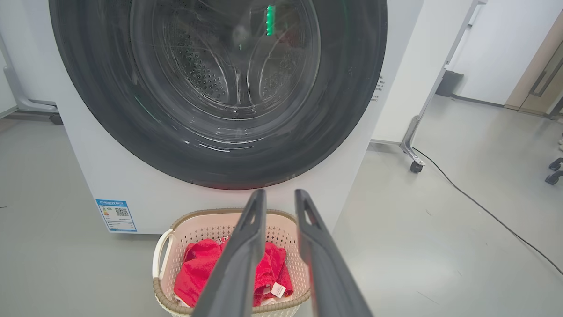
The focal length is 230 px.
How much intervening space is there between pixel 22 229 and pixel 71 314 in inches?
9.39

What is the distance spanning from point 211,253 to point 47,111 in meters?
0.853

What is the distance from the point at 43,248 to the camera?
1.427ft

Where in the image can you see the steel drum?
[210, 70]

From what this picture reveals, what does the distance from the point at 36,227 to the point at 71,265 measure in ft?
0.447

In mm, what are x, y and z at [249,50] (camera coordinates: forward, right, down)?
(338, -47, -163)

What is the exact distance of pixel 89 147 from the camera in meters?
0.383

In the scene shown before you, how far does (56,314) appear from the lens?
366 mm

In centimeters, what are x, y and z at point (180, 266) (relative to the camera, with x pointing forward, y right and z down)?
(42.3, -18.8, 20.1)

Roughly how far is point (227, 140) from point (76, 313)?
1.329ft

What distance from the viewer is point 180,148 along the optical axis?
1.184 ft

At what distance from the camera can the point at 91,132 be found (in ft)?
1.201

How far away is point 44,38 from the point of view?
0.913 feet

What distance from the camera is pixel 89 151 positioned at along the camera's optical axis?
389 millimetres

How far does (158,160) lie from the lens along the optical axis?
0.359 metres
